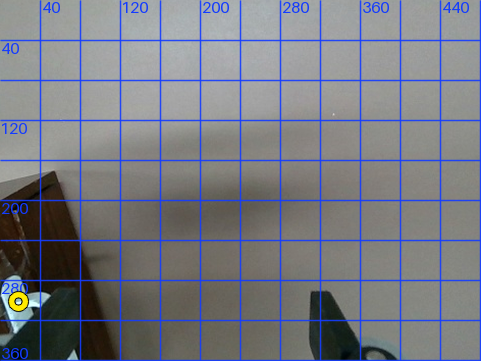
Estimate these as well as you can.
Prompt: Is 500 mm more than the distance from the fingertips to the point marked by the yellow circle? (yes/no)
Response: Yes

